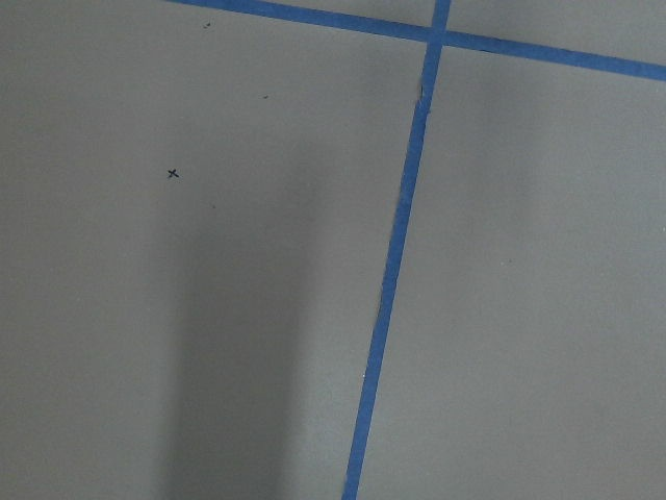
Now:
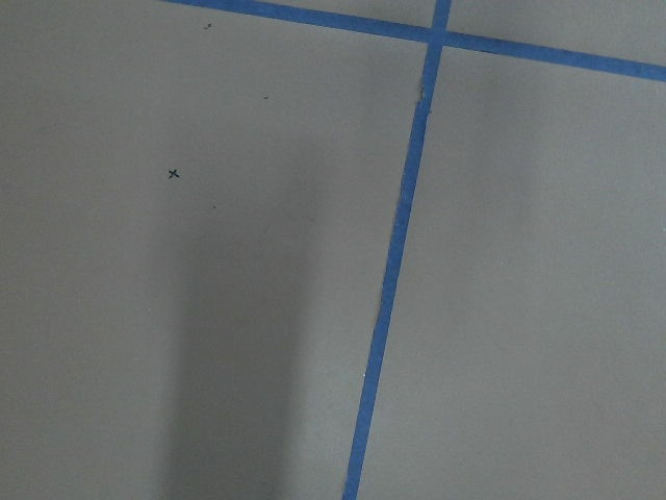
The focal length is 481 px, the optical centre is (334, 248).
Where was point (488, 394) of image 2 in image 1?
[488, 394]
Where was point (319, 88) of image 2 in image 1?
[319, 87]
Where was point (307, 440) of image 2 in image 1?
[306, 440]
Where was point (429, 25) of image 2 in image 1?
[428, 24]
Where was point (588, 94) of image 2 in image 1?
[588, 93]
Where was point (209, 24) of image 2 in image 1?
[208, 23]
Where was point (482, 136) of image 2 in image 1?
[482, 136]
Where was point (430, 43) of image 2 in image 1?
[429, 42]
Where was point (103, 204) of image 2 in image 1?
[102, 204]
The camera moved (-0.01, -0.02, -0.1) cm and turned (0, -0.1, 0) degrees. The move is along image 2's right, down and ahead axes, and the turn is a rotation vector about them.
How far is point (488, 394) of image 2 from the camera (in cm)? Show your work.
Match in image 1: (488, 394)
Lens distortion: small
Without the rotation = (488, 394) rotated by (0, 0.1, 0) degrees = (489, 394)
Shift in x = 489 − 488 = 1 px, too small to triangulate
Depth by eye ≈ 33.9 cm
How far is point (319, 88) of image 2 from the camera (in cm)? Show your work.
Match in image 1: (319, 87)
Lens distortion: small
Without the rotation = (319, 87) rotated by (0, 0.1, 0) degrees = (320, 87)
Shift in x = 320 − 319 = 1 px, too small to triangulate
Depth by eye ≈ 33.5 cm
